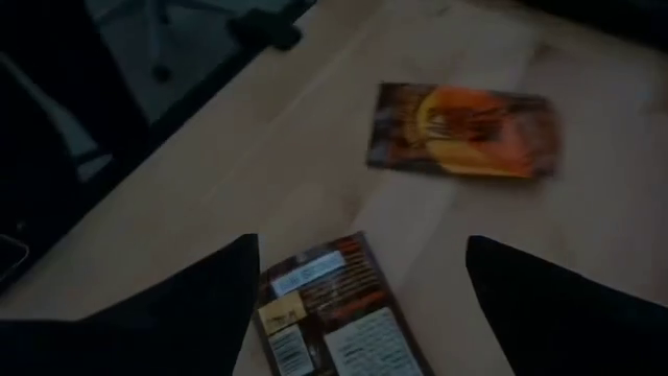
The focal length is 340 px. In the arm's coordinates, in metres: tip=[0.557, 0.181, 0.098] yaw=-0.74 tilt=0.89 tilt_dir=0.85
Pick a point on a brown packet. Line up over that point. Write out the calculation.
Brown packet: pixel (334, 314)
Going straight down, the gripper lands at: (361, 303)
Error right in the picture ~ -0.014 m
Error up in the picture ~ -0.006 m
Picture right, in the arm's axes = (cos(yaw), sin(yaw)) = (cos(-0.74), sin(-0.74)) = (0.738, -0.674)
Picture up, in the arm's axes = (-sin(yaw), cos(yaw)) = (0.674, 0.738)
Move = error right * picture right + error up * picture up = -0.014 * (0.738, -0.674) + (-0.006) * (0.674, 0.738) = (-0.014, 0.005) m
Target = tip + move = (0.557, 0.181) + (-0.014, 0.005) = (0.543, 0.186) m
Distance to move = sqrt((-0.014)**2 + 0.005**2) = 0.015 m
Lined up already (within 0.02 m)? 0.015 < 0.02, so yes
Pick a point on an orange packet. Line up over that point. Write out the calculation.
Orange packet: pixel (464, 130)
Going straight down, the gripper lands at: (361, 303)
Error right in the picture ~ 0.078 m
Error up in the picture ~ 0.117 m
Picture right, in the arm's axes = (cos(yaw), sin(yaw)) = (cos(-0.74), sin(-0.74)) = (0.738, -0.674)
Picture up, in the arm's axes = (-sin(yaw), cos(yaw)) = (0.674, 0.738)
Move = error right * picture right + error up * picture up = 0.078 * (0.738, -0.674) + 0.117 * (0.674, 0.738) = (0.136, 0.034) m
Target = tip + move = (0.557, 0.181) + (0.136, 0.034) = (0.693, 0.215) m
Distance to move = sqrt(0.136**2 + 0.034**2) = 0.140 m
Lined up already (within 0.02 m)? 0.140 >= 0.02, so no
